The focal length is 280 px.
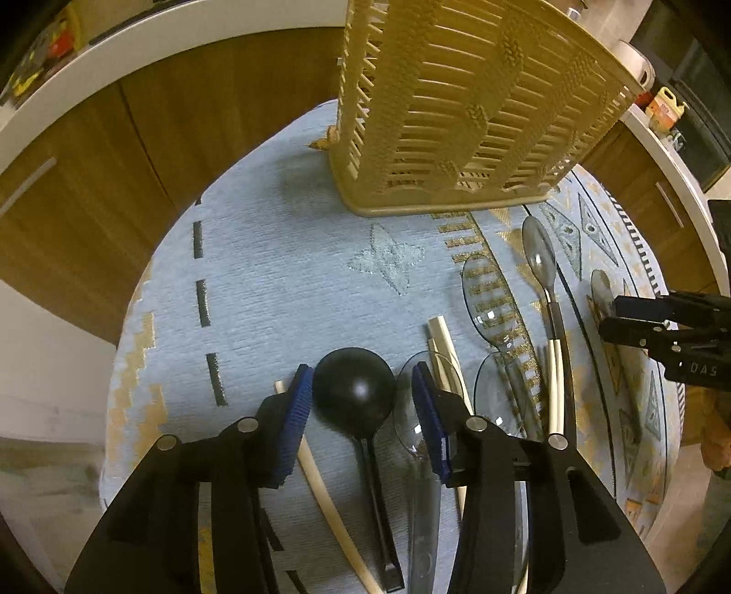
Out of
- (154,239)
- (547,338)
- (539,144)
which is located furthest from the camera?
(154,239)

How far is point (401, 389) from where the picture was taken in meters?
0.131

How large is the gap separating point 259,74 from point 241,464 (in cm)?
31.9

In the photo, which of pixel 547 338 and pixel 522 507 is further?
pixel 547 338

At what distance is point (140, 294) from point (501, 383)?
0.700 feet

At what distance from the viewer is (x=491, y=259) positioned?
0.165m

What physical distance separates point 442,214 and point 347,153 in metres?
0.072

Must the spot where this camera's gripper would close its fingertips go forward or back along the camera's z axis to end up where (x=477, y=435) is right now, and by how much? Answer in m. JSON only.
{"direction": "back", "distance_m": 0.059}

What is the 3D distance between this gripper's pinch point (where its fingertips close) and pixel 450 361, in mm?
44

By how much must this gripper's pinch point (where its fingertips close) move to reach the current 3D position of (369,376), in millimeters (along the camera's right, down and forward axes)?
(2, -3, -11)

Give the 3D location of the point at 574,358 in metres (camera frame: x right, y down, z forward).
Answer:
(0.144, 0.038, 0.152)

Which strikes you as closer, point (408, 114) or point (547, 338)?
point (408, 114)

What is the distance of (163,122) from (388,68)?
276 mm

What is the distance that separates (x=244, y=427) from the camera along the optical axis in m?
0.075

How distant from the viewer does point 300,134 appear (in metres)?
0.180

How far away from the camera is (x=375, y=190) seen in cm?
14.5

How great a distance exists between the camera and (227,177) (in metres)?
0.158

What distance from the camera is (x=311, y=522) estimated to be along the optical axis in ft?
0.338

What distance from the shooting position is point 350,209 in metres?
0.160

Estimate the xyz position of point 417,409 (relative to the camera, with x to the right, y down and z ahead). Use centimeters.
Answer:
(2.1, 4.4, 10.8)

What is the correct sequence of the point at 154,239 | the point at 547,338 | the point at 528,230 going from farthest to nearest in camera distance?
the point at 154,239 → the point at 528,230 → the point at 547,338

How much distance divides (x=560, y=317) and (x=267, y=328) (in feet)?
0.597

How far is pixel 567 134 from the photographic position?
0.376ft

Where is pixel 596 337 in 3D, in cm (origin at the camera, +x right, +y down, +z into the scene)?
(17.8, 2.6, 16.1)

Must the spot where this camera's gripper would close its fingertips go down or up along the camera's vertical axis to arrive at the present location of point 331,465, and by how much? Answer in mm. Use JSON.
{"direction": "down", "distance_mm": 41}

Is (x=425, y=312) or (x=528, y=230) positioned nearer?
(x=425, y=312)

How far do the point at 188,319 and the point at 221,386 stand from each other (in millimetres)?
40
